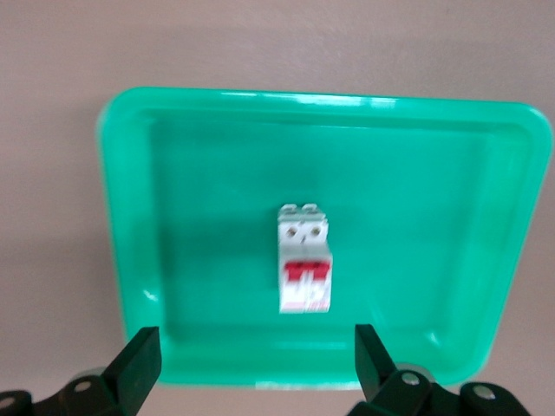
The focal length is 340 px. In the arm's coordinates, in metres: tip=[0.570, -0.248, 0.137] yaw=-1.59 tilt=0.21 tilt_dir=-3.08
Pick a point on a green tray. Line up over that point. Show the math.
Green tray: at (425, 185)
Spot straight below the gripper: (262, 227)
Offset right in the picture ≈ 0.139 m
Offset up in the picture ≈ 0.036 m
Picture right, in the arm's axes = (cos(yaw), sin(yaw)) = (cos(-1.59), sin(-1.59)) = (-0.019, -1.000)
Picture up, in the arm's axes = (-sin(yaw), cos(yaw)) = (1.000, -0.019)
Move = offset right × picture right + offset up × picture up = 0.139 × (-0.019, -1.000) + 0.036 × (1.000, -0.019) = (0.033, -0.140) m
Goal = tip + move = (0.570, -0.248) + (0.033, -0.140) = (0.603, -0.388) m
Length of the move = √(0.033² + (-0.140)²) = 0.144 m
Lined up before moving (within 0.02 m)? 0.144 ≥ 0.02, so no
